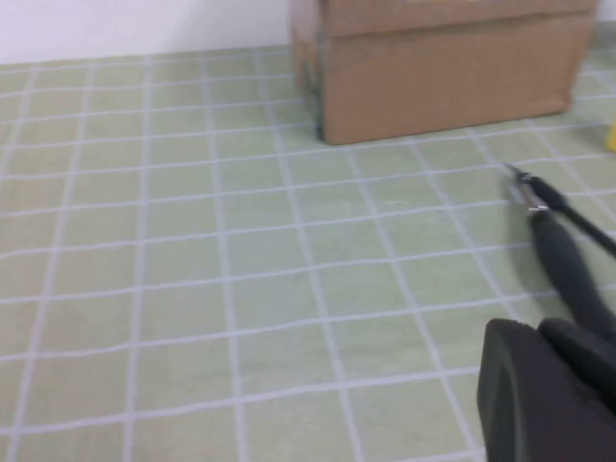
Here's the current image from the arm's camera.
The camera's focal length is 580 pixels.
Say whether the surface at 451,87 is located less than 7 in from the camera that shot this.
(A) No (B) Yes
A
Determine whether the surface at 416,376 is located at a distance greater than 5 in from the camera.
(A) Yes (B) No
A
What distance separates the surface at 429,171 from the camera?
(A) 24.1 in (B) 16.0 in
B
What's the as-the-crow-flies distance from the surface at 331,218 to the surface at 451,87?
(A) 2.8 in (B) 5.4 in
B
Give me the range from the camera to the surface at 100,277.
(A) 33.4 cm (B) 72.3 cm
A
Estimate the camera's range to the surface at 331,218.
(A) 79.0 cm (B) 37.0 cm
B
